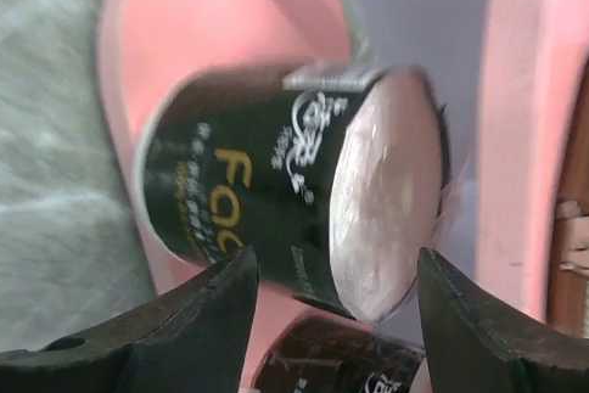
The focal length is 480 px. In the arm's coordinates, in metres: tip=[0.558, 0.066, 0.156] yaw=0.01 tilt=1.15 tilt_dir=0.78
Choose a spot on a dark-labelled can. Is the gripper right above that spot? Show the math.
Dark-labelled can: pixel (314, 164)
Going straight down, the gripper lands at: (294, 250)
Error right in the image ≈ 0.004 m
Error up in the image ≈ 0.028 m
Image right, in the arm's axes = (cos(yaw), sin(yaw)) = (cos(0.01), sin(0.01)) = (1.000, 0.010)
Image up, in the arm's axes = (-sin(yaw), cos(yaw)) = (-0.010, 1.000)
Move = error right · image right + error up · image up = 0.004 · (1.000, 0.010) + 0.028 · (-0.010, 1.000) = (0.004, 0.028) m
New position = tip + move = (0.558, 0.066) + (0.004, 0.028) = (0.562, 0.094) m
Distance to move = √(0.004² + 0.028²) = 0.028 m
Lined up (within 0.02 m)? 0.028 ≥ 0.02, so no
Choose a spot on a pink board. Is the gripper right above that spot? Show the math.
Pink board: pixel (185, 12)
Going straight down, the gripper lands at: (294, 250)
Error right in the image ≈ 0.034 m (as if seen from straight overhead; perspective puts the point's pixel left of the landing spot)
Error up in the image ≈ 0.090 m
Image right, in the arm's axes = (cos(yaw), sin(yaw)) = (cos(0.01), sin(0.01)) = (1.000, 0.010)
Image up, in the arm's axes = (-sin(yaw), cos(yaw)) = (-0.010, 1.000)
Move = error right · image right + error up · image up = 0.034 · (1.000, 0.010) + 0.090 · (-0.010, 1.000) = (0.033, 0.090) m
New position = tip + move = (0.558, 0.066) + (0.033, 0.090) = (0.591, 0.156) m
Distance to move = √(0.033² + 0.090²) = 0.096 m
Lined up (within 0.02 m)? 0.096 ≥ 0.02, so no
